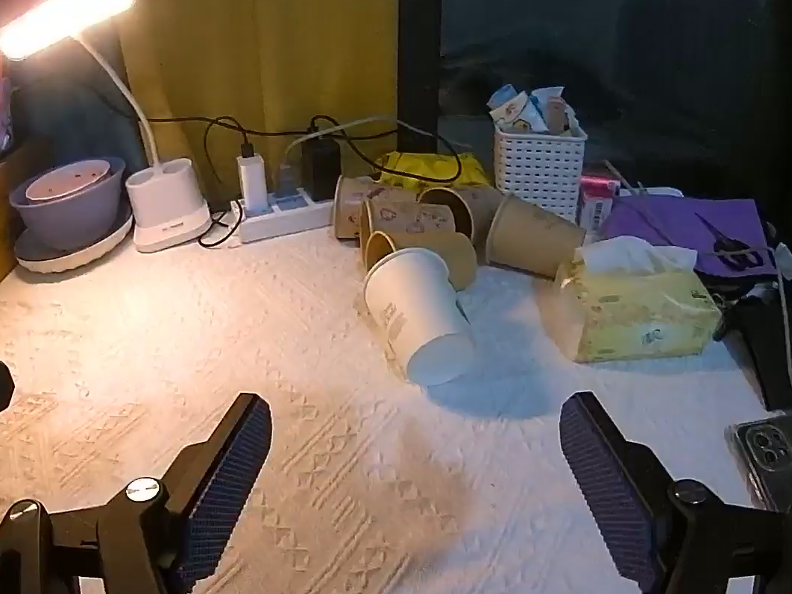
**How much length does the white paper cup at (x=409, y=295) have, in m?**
about 0.102m

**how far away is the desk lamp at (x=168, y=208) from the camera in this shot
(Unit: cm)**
about 51.3cm

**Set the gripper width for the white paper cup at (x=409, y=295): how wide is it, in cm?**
about 5.7cm

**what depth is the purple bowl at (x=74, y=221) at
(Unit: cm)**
about 42.7cm

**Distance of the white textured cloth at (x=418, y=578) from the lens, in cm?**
about 20.2cm

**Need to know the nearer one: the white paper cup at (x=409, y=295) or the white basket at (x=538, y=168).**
the white paper cup

